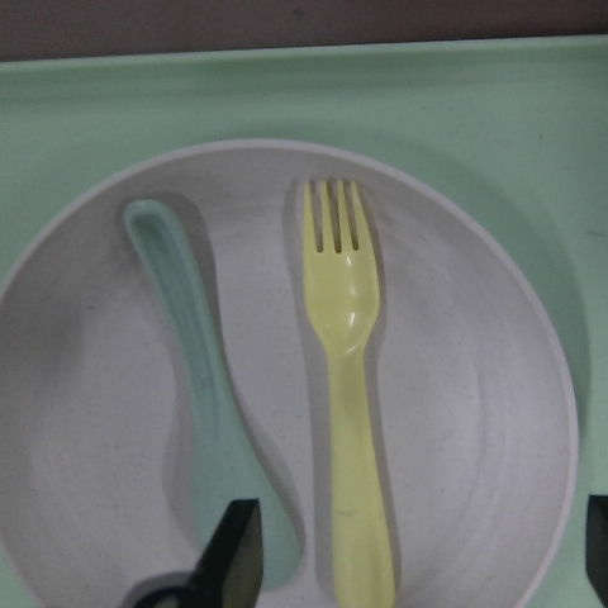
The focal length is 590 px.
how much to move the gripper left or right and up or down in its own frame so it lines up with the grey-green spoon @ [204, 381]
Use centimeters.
Move 7 cm to the left and 3 cm up.
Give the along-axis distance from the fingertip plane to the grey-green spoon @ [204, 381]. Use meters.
About 0.05 m, forward only.
